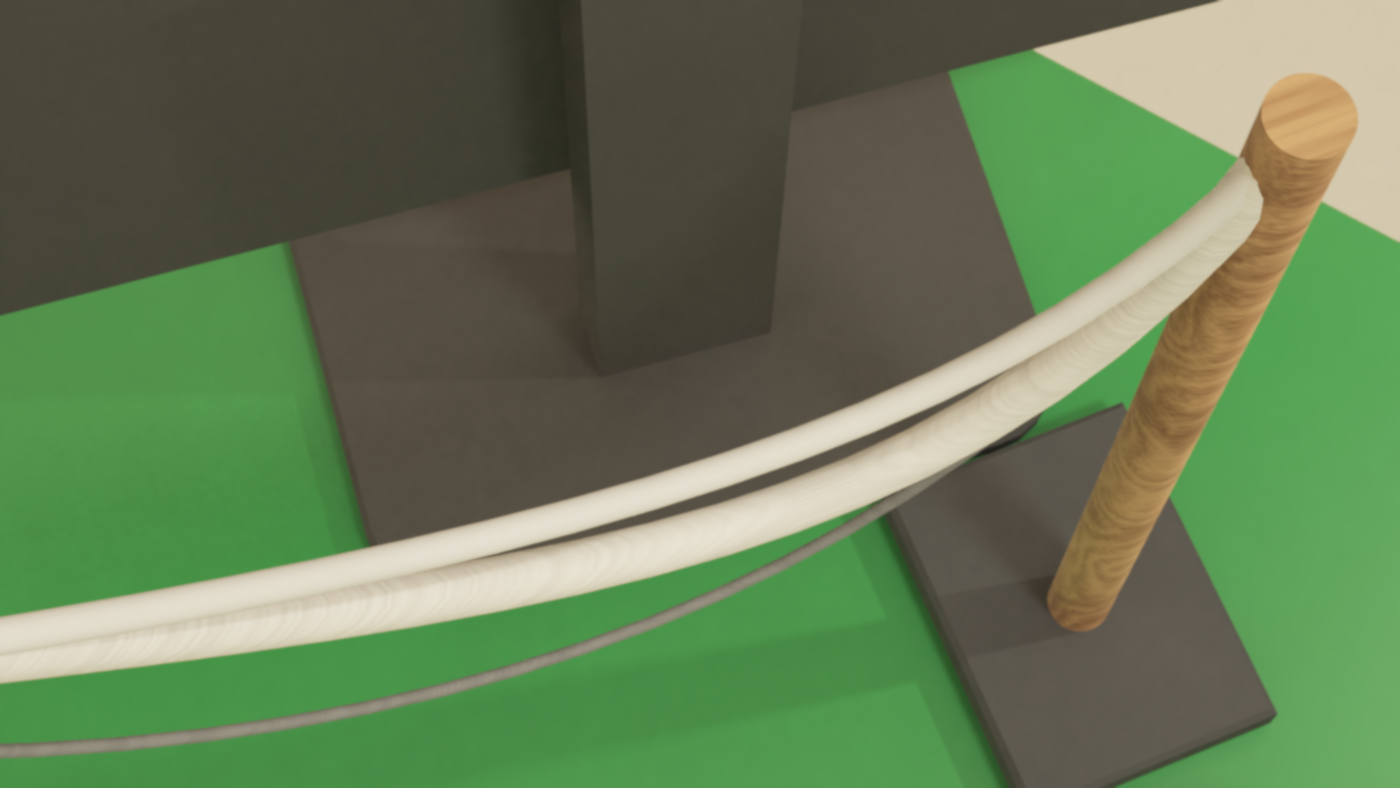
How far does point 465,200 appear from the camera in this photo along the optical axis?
902mm

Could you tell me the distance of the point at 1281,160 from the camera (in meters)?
0.550

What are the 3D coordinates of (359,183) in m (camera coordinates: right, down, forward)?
(-0.092, -0.057, 0.770)

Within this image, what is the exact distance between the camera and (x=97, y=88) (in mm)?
683

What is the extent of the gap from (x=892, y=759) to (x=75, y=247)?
0.933ft

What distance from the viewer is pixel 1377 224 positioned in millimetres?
1903

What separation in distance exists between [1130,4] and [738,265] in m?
0.135

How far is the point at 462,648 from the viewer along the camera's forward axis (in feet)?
2.821

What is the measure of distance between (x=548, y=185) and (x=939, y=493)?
16.0cm

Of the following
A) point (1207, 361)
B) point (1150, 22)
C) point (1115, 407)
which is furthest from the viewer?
point (1150, 22)

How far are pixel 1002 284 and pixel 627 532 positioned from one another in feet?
0.973

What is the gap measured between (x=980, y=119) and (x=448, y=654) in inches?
9.72

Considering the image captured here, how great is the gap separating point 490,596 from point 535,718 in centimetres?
25.5

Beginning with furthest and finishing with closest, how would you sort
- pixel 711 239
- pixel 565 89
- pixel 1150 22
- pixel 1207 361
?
1. pixel 1150 22
2. pixel 711 239
3. pixel 565 89
4. pixel 1207 361

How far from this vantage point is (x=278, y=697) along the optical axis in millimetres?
854

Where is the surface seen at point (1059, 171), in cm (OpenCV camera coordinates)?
(11.7, -7.2, 92.0)

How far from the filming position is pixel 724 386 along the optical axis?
0.881 meters

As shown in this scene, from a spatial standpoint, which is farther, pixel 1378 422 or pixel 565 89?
pixel 1378 422

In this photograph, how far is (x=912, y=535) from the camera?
0.859m

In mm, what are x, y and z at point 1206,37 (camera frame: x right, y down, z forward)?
(348, -245, 1951)

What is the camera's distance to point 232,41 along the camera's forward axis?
26.82 inches

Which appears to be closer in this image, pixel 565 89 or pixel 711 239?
pixel 565 89

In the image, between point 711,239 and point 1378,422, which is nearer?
point 711,239
